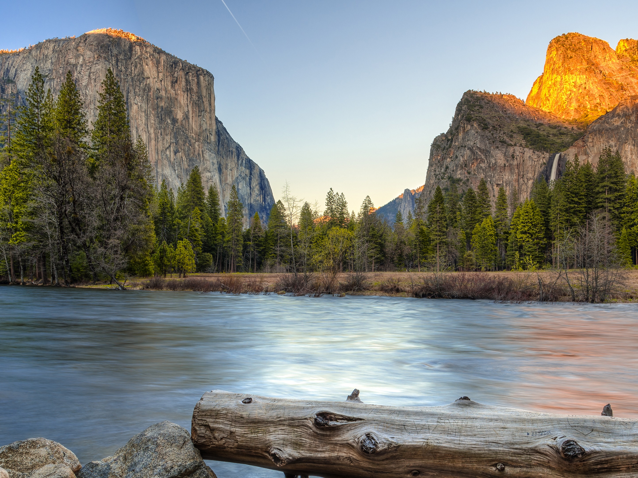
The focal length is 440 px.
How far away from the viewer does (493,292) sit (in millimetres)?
27957

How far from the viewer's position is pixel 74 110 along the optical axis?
145 feet

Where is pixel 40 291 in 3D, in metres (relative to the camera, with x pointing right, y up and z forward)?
(-20.66, -3.90, 33.03)

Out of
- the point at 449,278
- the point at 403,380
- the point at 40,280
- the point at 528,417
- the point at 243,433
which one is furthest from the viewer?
the point at 40,280

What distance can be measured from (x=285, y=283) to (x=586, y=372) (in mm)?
26277

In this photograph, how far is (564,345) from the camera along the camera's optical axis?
39.6 ft

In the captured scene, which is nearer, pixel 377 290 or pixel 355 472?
pixel 355 472

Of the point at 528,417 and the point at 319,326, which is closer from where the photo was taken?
the point at 528,417

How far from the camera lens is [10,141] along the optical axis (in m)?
43.8

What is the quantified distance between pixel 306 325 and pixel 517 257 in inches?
2511

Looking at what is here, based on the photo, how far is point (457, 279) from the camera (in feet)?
99.1

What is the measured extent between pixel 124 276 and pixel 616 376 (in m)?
40.3

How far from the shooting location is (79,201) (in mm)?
38377

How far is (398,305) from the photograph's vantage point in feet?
84.8

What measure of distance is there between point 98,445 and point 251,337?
964 cm

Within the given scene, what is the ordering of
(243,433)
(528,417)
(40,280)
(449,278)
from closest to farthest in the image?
(528,417)
(243,433)
(449,278)
(40,280)

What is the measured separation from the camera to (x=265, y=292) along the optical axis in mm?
34779

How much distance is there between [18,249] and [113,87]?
782 inches

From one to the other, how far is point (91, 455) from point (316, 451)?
287 centimetres

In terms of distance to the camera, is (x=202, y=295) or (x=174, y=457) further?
(x=202, y=295)

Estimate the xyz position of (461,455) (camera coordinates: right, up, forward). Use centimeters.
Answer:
(92, -139, 277)

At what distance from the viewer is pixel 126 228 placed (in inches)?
1539

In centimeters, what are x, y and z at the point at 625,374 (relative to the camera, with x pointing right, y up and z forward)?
(607, -269, 842)
